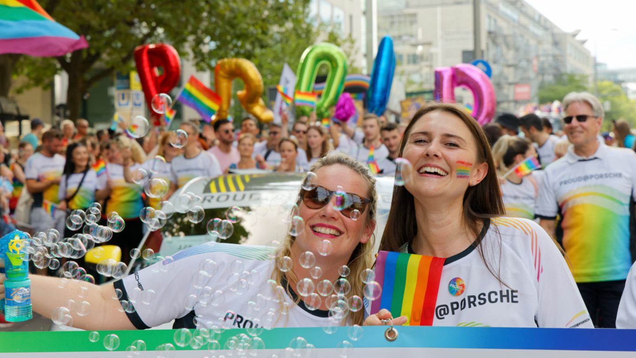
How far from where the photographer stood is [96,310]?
8.55 ft

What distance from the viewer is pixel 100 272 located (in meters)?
2.93

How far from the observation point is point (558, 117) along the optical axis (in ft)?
103

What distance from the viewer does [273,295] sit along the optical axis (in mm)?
2561

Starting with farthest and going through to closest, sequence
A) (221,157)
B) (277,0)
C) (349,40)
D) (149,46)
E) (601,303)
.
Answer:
(349,40)
(277,0)
(149,46)
(221,157)
(601,303)

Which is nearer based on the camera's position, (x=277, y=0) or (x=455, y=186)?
(x=455, y=186)

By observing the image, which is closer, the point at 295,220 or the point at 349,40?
the point at 295,220

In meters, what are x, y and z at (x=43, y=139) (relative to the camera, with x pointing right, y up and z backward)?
(-3.32, 0.47, -8.80)

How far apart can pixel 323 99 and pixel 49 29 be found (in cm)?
551

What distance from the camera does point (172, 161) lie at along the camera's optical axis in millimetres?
7613

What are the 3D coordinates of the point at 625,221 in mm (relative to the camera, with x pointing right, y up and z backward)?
(1985, -275, -4699)

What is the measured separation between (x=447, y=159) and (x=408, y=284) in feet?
1.47

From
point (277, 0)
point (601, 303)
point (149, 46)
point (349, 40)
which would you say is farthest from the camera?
point (349, 40)

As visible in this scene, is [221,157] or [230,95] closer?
[221,157]

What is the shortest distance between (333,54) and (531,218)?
6787 mm

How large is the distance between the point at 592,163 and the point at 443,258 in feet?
9.19

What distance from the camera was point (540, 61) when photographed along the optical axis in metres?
60.8

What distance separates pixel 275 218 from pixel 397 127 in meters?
4.88

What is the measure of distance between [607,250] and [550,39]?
57534mm

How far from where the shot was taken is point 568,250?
16.0 feet

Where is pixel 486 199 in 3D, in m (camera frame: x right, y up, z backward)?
(0.63, -0.08, -2.72)

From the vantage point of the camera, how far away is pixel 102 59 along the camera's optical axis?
20500 mm

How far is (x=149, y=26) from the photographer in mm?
17641
